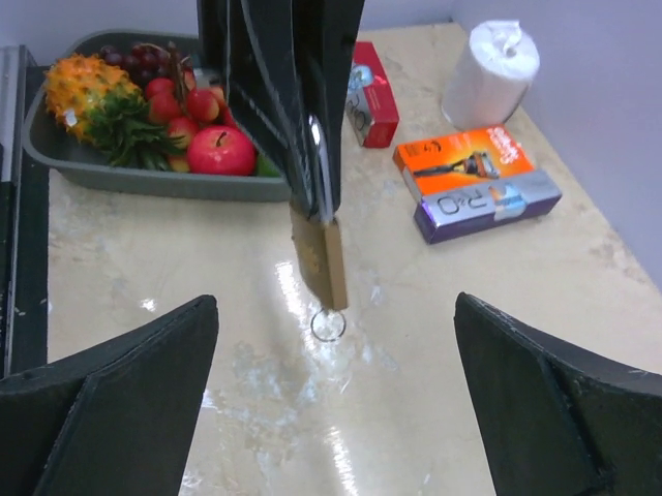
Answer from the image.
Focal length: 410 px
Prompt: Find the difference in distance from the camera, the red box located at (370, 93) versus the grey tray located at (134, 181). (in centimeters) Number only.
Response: 11.6

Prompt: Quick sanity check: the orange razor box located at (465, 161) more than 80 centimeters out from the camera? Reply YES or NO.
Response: NO.

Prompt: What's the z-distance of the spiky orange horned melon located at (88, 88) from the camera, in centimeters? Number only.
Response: 45.6

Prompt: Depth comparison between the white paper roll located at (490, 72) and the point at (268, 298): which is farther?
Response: white paper roll located at (490, 72)

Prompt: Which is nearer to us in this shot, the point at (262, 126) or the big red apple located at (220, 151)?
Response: point at (262, 126)

